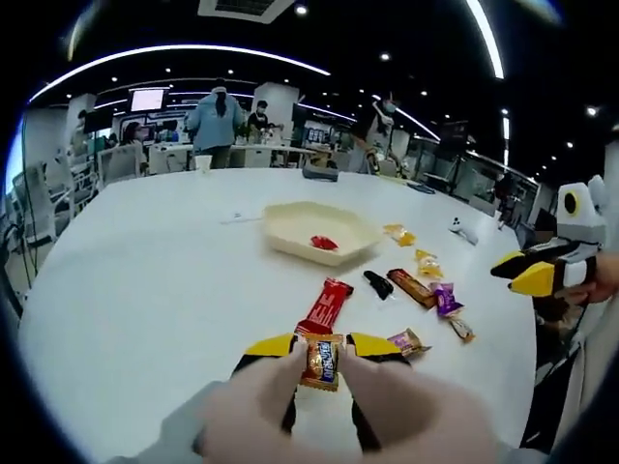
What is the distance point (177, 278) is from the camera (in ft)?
0.552

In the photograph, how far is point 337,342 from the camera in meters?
0.113

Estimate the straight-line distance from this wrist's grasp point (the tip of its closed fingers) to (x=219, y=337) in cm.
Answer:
7.8

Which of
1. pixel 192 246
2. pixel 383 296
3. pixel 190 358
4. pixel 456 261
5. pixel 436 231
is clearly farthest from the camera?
pixel 436 231

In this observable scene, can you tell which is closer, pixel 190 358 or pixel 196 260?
pixel 190 358

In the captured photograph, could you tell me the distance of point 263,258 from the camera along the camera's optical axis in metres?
0.214

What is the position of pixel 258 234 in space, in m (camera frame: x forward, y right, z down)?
(0.251, -0.074, -0.006)

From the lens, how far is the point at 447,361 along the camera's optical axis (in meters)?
0.128

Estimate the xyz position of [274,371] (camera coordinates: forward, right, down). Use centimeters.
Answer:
(6.7, -1.7, 5.3)

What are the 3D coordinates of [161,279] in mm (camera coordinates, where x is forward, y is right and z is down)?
(161, -160, 42)

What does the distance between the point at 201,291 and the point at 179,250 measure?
2.98 inches

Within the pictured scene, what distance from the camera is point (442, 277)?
0.223 m

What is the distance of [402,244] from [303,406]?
0.792ft

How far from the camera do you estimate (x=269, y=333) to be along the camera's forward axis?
0.144 metres

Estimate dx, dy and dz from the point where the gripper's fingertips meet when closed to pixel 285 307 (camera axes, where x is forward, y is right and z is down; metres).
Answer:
(0.042, -0.024, 0.009)

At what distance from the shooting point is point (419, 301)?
0.186m

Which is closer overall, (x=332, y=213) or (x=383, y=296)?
(x=383, y=296)

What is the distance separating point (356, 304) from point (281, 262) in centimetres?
8.8

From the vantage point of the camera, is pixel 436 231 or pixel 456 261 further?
pixel 436 231

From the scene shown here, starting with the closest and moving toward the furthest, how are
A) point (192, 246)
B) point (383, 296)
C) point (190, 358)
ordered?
point (190, 358) → point (383, 296) → point (192, 246)

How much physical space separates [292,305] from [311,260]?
6.5cm

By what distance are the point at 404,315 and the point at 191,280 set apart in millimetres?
209

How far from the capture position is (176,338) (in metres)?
0.119

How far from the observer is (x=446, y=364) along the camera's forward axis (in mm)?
125

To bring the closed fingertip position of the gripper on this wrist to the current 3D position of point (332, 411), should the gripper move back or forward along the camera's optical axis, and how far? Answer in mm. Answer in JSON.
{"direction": "back", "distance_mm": 27}

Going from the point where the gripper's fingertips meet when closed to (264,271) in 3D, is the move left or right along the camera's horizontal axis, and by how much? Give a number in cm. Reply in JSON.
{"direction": "left", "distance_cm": 5.0}

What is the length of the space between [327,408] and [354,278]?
0.431 ft
